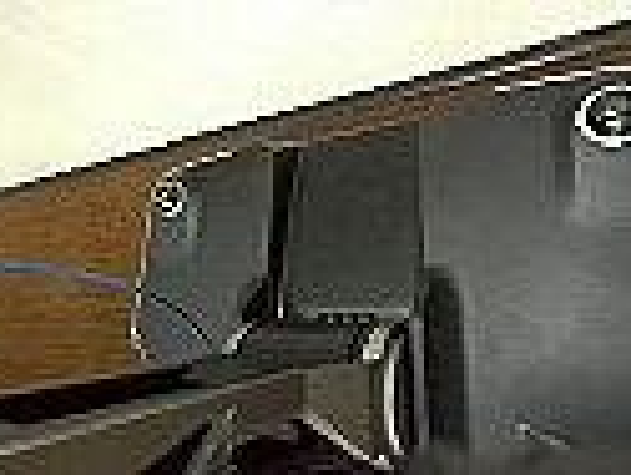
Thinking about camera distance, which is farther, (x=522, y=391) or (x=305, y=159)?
(x=305, y=159)

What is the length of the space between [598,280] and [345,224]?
0.881ft

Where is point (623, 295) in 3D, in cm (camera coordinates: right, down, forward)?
(25.7, 4.9, 38.5)

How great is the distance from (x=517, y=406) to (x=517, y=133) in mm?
254

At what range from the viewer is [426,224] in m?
0.467

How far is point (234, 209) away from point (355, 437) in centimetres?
35.1

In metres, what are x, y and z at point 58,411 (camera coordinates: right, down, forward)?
(-0.133, 0.091, 0.233)

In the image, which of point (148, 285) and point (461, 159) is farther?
point (148, 285)

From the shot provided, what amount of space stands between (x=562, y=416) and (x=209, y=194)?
0.485m

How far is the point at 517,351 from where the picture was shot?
408 millimetres

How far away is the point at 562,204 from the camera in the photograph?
0.418 metres

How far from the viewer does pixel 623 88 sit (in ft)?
1.312

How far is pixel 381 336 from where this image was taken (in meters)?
0.389

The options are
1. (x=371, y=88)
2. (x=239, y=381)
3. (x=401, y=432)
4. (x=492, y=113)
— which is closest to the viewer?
(x=239, y=381)

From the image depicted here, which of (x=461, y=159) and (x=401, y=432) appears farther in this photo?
(x=461, y=159)

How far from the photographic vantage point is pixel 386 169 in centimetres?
55.6

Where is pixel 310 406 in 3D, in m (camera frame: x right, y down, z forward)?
(-0.004, 0.117, 0.315)

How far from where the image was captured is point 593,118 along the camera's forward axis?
1.353ft

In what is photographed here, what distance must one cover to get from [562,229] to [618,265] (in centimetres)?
5.1

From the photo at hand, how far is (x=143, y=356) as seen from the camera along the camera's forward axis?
61.7 cm

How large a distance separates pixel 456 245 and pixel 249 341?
0.222m

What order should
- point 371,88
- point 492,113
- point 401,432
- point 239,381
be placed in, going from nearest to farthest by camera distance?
point 239,381 < point 401,432 < point 492,113 < point 371,88

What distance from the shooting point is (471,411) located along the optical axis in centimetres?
40.8
